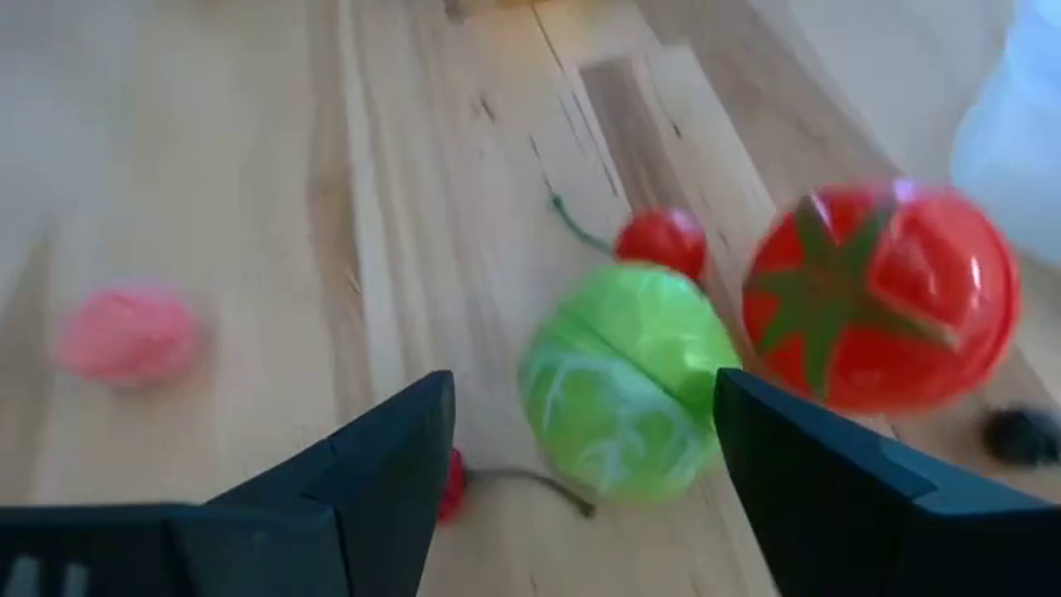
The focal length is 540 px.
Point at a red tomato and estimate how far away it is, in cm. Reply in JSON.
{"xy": [879, 299], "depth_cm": 10.7}
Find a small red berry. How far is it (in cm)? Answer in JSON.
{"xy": [660, 237], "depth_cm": 14.3}
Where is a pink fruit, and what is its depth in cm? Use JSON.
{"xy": [128, 332], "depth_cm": 13.8}
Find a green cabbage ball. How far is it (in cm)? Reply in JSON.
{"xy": [632, 380], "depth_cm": 11.1}
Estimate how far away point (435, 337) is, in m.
0.16
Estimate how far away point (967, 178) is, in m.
0.17
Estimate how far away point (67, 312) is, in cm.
16.7
